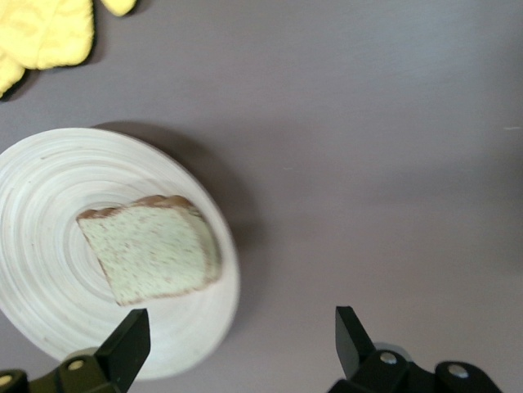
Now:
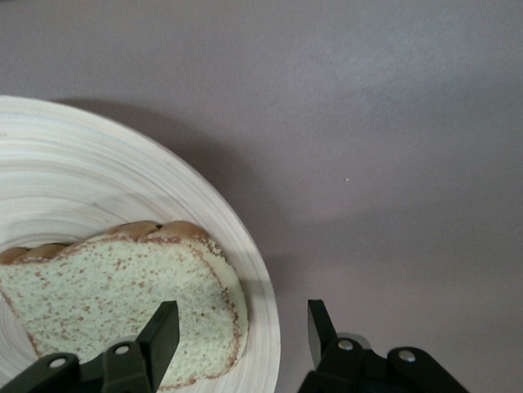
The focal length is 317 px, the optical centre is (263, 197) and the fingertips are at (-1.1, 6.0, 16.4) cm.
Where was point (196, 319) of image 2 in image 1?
[185, 253]
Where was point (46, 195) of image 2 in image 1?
[103, 179]
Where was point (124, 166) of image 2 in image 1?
[142, 163]
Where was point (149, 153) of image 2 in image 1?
[154, 156]
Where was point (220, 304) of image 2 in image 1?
[197, 244]
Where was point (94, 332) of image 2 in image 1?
[132, 259]
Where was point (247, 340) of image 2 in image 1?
[218, 269]
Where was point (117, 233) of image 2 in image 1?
[140, 202]
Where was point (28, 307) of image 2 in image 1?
[97, 243]
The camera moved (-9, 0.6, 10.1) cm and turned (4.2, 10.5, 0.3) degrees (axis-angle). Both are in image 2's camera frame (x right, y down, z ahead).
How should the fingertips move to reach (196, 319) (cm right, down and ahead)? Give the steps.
Match in image 1: (185, 253)
Lens distortion: small
With the camera's turn undone = (185, 253) rotated by (-4.2, -10.5, -0.3) degrees = (118, 283)
Shift in x = 118 - 196 = -78 px
Pixels from centre = 118 - 263 = -145 px
Depth = (focal length × move right - pixels from centre × move ahead) / shift = (317 × (-9) - (-145) × 10.1) / (-78) = (-2853 - (-1464.5)) / (-78) = -1388.5 / (-78) = 17.8 cm
Right of the camera = (x - centre x) × depth / focal length = (196 - 263) × 17.8 / 317 = -3.8 cm
Down from the camera = (y - centre y) × depth / focal length = (319 - 197) × 17.8 / 317 = 6.9 cm
Offset = (right, down, depth) - fingertips = (-3.8, 6.9, 17.8) - (-1.1, 6.0, 16.4) = (-2.7, 0.9, 1.4) cm
Between the fingers? maybe
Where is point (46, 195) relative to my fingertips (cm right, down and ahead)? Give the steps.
Match in image 1: (103, 179)
Lens distortion: small
With the camera's turn undone = (103, 179) rotated by (-4.2, -10.5, -0.3) degrees = (22, 203)
Shift in x = 22 - 46 = -24 px
Pixels from centre = 22 - 263 = -241 px
Depth = (focal length × move right - pixels from centre × move ahead) / shift = (317 × (-9) - (-241) × 10.1) / (-24) = (-2853 - (-2434.1)) / (-24) = -418.9 / (-24) = 17.5 cm
Right of the camera = (x - centre x) × depth / focal length = (46 - 263) × 17.5 / 317 = -12.0 cm
Down from the camera = (y - centre y) × depth / focal length = (195 - 197) × 17.5 / 317 = -0.1 cm
Offset = (right, down, depth) - fingertips = (-12.0, -0.1, 17.5) - (-1.1, 6.0, 16.4) = (-10.9, -6.1, 1.1) cm
Between the fingers? no
